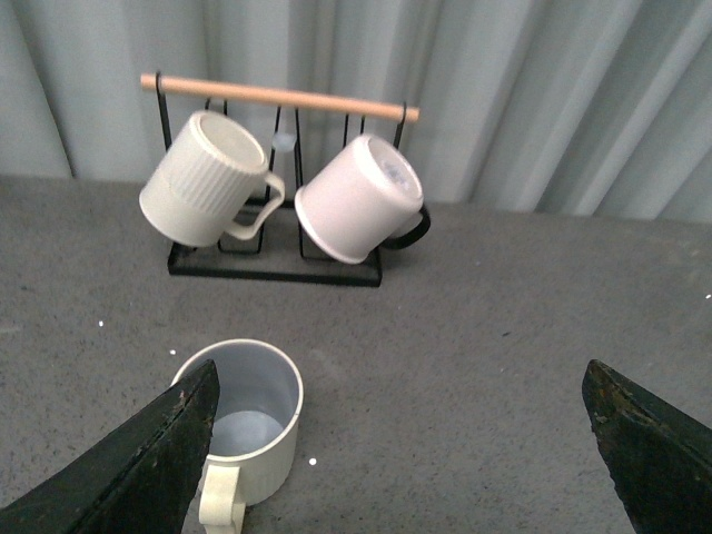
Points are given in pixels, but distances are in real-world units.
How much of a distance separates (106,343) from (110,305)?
0.045 meters

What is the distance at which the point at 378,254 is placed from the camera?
20.01 inches

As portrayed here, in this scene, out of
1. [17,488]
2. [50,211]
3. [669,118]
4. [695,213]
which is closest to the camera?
[17,488]

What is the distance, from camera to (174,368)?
381 millimetres

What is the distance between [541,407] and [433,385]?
0.335 feet

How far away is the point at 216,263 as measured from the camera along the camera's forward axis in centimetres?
47.4

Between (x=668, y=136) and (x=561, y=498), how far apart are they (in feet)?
1.740

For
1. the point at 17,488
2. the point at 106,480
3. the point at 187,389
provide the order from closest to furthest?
the point at 106,480, the point at 187,389, the point at 17,488

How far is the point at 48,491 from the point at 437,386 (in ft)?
1.221

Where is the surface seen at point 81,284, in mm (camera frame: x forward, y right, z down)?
(431, -270, 12)

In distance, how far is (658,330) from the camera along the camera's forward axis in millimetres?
507

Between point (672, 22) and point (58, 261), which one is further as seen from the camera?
point (672, 22)

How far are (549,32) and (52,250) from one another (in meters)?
0.608

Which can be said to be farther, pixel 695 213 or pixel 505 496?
pixel 695 213

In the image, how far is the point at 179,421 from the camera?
0.260ft

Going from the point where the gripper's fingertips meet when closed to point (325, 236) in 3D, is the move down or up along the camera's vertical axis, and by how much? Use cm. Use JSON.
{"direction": "up", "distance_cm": 5.5}

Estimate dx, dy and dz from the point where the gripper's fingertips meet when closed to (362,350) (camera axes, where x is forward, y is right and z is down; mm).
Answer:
(323, -3, 53)

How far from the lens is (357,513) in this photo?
1.050ft

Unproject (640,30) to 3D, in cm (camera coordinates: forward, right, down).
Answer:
(51.7, 33.4, -28.5)

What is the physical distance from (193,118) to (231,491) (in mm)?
283

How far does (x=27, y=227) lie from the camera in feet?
1.559

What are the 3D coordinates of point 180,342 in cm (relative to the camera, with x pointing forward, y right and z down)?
(40.1, -16.0, 6.3)

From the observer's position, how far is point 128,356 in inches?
15.03

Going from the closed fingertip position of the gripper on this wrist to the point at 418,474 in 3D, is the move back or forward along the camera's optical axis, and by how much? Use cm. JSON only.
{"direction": "forward", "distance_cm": 24.6}

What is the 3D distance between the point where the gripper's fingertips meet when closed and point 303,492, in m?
0.269

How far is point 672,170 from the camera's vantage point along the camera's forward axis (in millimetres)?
637
